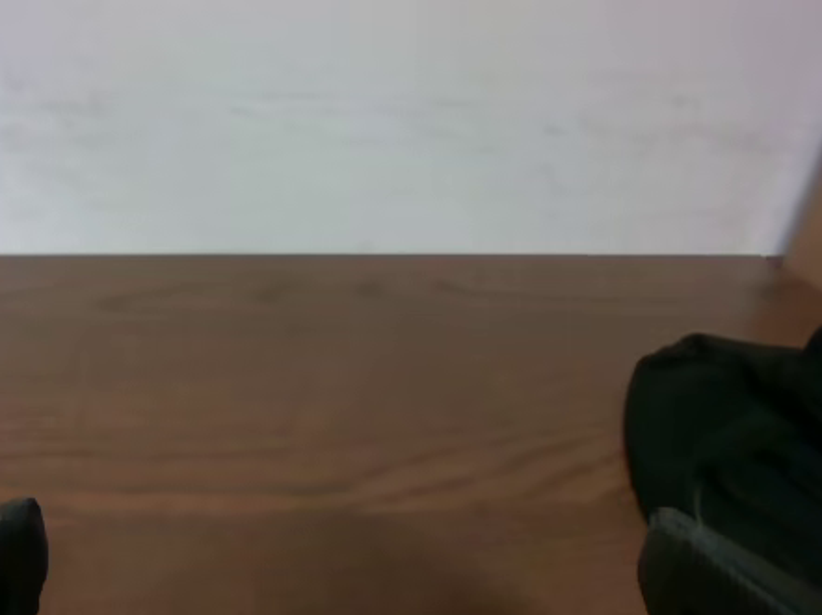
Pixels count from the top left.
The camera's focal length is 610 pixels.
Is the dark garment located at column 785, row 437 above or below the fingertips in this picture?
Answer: above
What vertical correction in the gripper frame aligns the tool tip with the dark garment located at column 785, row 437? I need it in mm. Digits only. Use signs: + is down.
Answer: 119
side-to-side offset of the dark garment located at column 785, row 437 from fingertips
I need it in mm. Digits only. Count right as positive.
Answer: 243
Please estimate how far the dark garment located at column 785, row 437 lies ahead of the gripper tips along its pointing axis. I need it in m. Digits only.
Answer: 0.206
